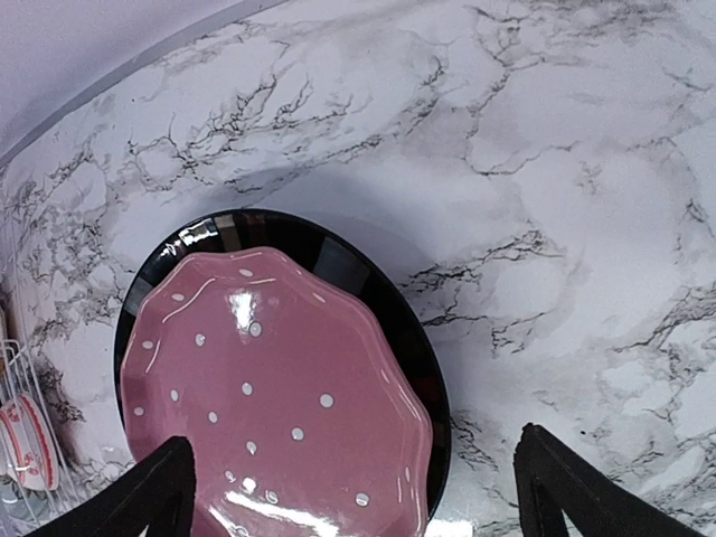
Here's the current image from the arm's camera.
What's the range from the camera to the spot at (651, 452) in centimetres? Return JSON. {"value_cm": 13.6}
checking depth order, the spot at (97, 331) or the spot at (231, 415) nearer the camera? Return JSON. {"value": "spot at (231, 415)"}
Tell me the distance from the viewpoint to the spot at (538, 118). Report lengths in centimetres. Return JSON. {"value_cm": 16.4}
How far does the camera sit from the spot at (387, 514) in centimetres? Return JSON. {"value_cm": 15.1}
